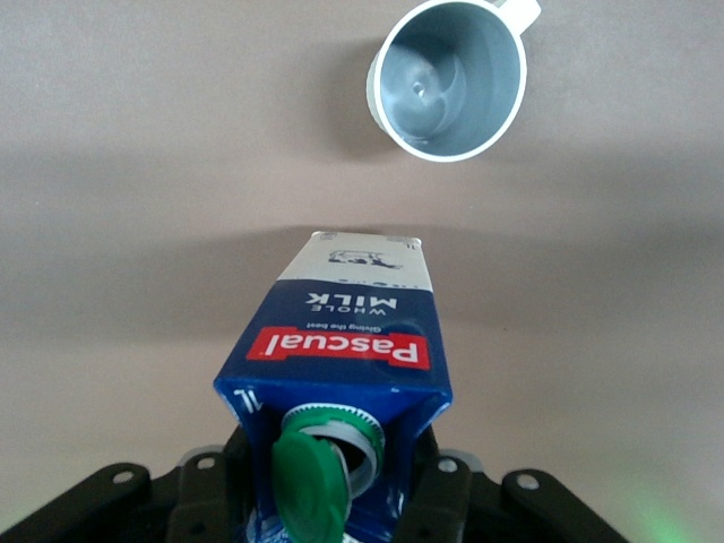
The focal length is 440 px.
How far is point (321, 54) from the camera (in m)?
0.309
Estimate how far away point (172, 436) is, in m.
0.419
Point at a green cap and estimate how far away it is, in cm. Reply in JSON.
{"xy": [310, 483], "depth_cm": 11.4}
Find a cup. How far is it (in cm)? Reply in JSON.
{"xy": [448, 70], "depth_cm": 31.4}
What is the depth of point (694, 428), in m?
0.464
